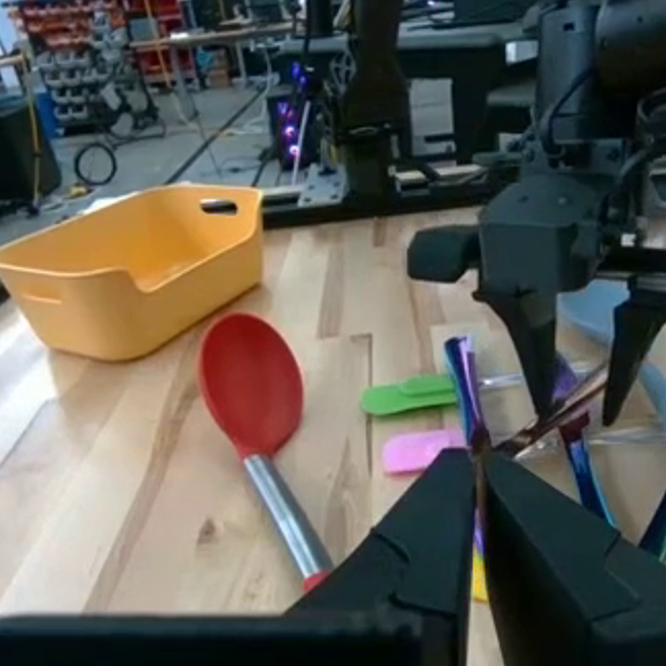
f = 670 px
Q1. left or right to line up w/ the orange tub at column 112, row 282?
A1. Left

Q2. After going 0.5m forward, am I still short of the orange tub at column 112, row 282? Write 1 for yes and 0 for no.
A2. 0

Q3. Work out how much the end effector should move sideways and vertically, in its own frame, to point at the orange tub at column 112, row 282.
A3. Left: 0.208m and down: 0.044m

